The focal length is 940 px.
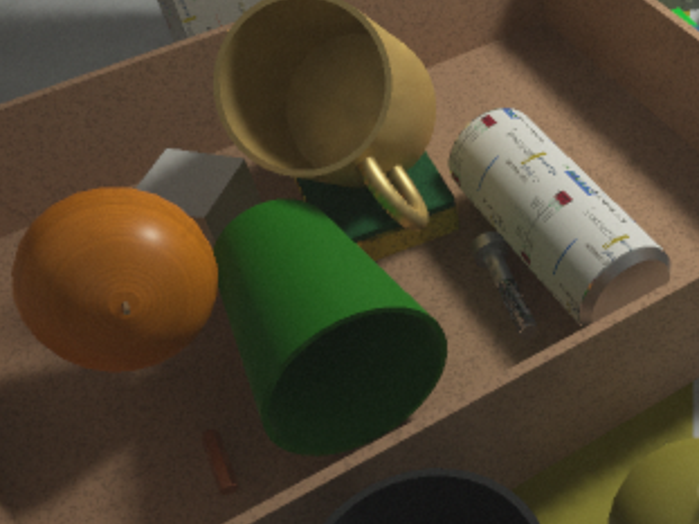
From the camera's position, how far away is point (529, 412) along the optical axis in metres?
0.37

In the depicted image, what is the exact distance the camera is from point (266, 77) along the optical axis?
0.50m

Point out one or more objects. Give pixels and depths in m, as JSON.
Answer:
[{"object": "can", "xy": [556, 217], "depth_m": 0.433}, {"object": "cup", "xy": [306, 295], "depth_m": 0.393}]

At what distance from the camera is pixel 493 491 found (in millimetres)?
319

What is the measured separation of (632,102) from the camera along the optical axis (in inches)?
22.08

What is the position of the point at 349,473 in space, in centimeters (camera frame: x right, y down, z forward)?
(0.1, 7.6, 34.3)

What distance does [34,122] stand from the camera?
550 mm

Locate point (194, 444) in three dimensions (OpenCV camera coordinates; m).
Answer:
(-0.067, 0.084, 0.456)

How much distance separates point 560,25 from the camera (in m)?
0.62

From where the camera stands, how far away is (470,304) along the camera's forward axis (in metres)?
0.48

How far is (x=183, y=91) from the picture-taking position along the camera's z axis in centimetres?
57.0
